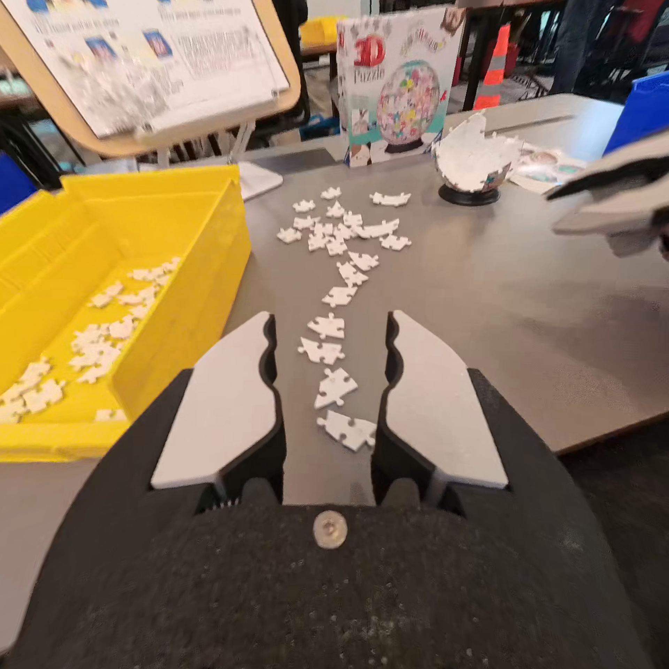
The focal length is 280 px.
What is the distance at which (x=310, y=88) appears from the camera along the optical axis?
3920 mm

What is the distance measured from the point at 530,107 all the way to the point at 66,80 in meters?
0.925

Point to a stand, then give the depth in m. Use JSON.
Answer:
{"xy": [106, 144], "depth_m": 0.327}

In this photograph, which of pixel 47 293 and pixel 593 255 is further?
pixel 593 255

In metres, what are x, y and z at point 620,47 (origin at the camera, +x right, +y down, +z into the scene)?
(2.134, -2.141, 2.092)

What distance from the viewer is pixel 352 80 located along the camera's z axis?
445mm

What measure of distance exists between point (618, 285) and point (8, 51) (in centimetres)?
66.1

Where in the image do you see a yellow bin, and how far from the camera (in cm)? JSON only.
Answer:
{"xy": [202, 275], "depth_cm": 23.6}

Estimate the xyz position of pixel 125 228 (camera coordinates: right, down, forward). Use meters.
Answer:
(-0.271, -0.139, 0.365)

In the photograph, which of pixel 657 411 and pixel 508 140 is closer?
pixel 657 411

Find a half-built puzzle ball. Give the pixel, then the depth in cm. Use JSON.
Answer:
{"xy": [470, 159], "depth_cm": 45.2}

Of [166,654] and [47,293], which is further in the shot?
[47,293]

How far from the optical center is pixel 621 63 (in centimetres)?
213.8

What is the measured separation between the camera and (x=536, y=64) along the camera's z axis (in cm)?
374.3

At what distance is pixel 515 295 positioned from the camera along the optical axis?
0.294 metres

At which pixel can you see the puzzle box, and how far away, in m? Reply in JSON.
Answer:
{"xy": [394, 86], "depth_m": 0.467}

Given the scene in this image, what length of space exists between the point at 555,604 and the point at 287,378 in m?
0.222

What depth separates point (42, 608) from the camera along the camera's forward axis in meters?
0.043

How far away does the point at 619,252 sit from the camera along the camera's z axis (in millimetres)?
231

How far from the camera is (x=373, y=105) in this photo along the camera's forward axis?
47.7cm

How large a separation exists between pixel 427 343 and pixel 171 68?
18.97 inches
